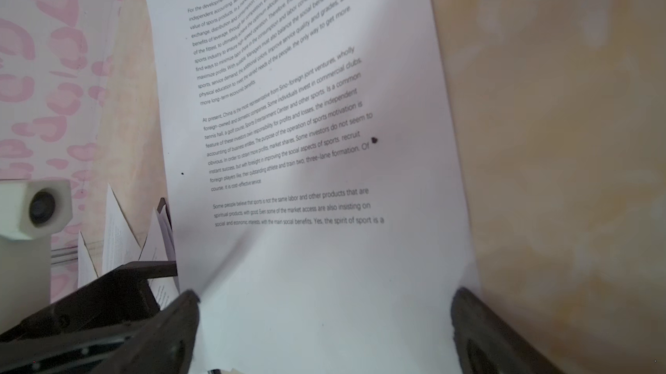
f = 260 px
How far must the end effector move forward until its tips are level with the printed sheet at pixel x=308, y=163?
6.6 centimetres or so.
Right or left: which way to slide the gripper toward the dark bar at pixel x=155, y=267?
Looks like left.
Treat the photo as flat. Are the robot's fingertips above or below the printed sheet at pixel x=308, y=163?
In the photo, the robot's fingertips are below the printed sheet at pixel x=308, y=163.
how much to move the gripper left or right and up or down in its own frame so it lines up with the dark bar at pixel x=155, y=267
Move 12.5 centimetres to the left and 7.1 centimetres down.
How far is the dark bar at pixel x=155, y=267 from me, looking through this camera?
19.6 centimetres from the camera.
